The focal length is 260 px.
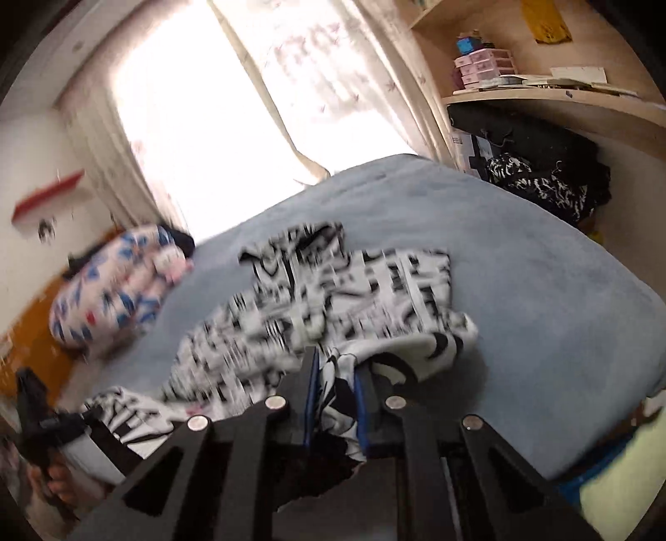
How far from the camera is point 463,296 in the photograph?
1.127 ft

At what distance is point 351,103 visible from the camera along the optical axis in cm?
110.9

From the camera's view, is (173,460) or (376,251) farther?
(376,251)

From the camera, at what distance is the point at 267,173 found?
1305mm

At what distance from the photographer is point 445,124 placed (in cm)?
108.1

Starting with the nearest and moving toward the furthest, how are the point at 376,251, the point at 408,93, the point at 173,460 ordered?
1. the point at 173,460
2. the point at 376,251
3. the point at 408,93

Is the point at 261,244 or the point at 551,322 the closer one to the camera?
the point at 551,322

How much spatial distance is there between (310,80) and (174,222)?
1209 mm

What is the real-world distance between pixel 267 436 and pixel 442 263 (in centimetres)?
42.2

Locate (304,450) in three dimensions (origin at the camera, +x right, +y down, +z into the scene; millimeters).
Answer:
(-9, 48, 63)

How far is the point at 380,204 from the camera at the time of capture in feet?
2.473

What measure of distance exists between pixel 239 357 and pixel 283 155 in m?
1.181

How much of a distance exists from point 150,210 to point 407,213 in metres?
1.650

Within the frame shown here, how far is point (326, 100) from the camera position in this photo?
42.99 inches

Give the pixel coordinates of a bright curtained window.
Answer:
(217,116)

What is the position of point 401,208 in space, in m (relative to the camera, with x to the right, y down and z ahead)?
(0.188, -0.216, 0.671)

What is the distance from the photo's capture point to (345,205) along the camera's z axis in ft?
2.806

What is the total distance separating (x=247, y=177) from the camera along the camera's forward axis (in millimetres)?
1309
